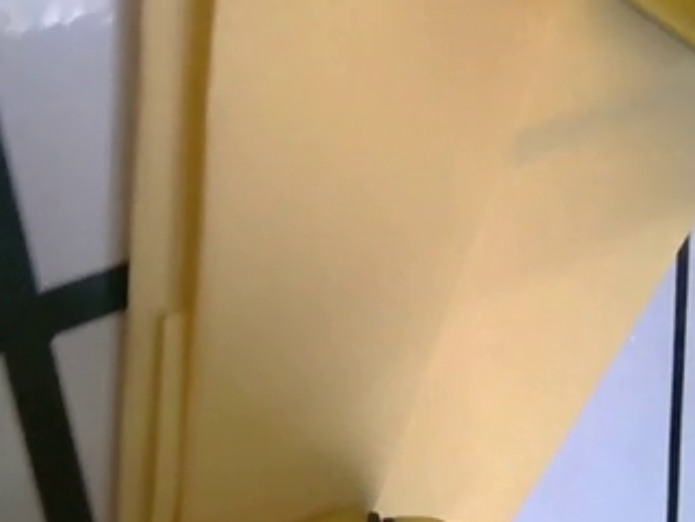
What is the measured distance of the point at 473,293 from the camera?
10.1cm

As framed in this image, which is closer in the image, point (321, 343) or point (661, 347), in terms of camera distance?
point (321, 343)

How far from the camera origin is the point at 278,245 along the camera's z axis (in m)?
0.080

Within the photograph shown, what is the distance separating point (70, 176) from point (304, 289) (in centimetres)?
2.6

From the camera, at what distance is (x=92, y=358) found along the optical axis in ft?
0.231

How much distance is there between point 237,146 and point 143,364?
2.0cm

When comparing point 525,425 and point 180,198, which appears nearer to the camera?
point 180,198

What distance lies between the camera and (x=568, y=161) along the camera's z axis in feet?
0.354

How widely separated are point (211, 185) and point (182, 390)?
0.73 inches

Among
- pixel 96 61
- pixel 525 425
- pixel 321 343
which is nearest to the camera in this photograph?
pixel 96 61

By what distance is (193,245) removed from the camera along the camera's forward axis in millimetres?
74

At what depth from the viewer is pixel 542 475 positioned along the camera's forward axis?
121 millimetres

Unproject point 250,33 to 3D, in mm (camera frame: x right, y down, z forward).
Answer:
(-8, -19, 73)

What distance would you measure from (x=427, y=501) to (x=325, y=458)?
0.065 ft

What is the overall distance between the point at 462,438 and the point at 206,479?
37 mm

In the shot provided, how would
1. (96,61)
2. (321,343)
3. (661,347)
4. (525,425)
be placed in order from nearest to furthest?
(96,61) → (321,343) → (525,425) → (661,347)

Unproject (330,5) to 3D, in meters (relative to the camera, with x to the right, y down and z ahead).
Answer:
(-0.002, -0.023, 0.078)

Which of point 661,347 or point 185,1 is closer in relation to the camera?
point 185,1

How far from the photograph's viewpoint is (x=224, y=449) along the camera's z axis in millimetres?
81

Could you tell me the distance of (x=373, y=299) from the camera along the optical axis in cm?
9.0

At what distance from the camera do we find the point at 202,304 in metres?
0.076

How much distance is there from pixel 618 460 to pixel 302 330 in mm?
73

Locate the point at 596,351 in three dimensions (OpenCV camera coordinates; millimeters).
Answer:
(36, 13, 123)
